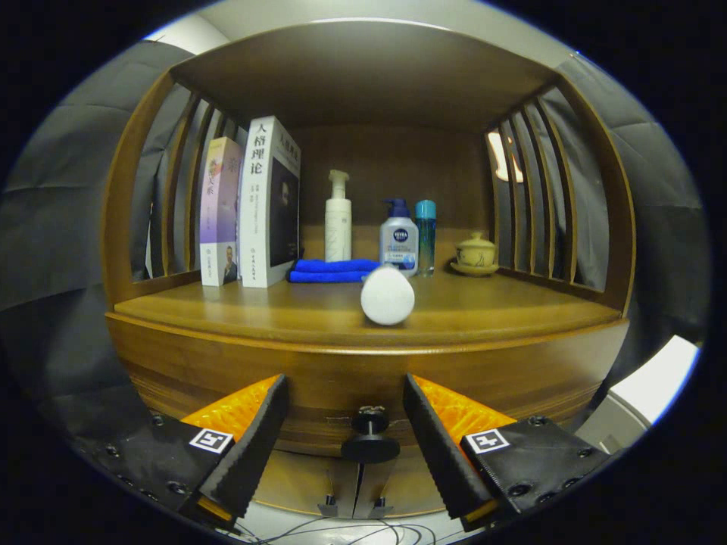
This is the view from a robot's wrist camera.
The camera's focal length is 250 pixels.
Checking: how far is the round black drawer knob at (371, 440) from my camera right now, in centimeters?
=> 10.2 centimeters
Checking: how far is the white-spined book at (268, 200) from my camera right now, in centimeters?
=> 28.7 centimeters
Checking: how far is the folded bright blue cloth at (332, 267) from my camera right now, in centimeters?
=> 33.7 centimeters
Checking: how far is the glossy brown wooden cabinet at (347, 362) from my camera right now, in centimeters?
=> 14.3 centimeters
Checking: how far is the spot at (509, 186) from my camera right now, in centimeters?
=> 38.8 centimeters
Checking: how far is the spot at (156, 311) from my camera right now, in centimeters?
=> 16.4 centimeters
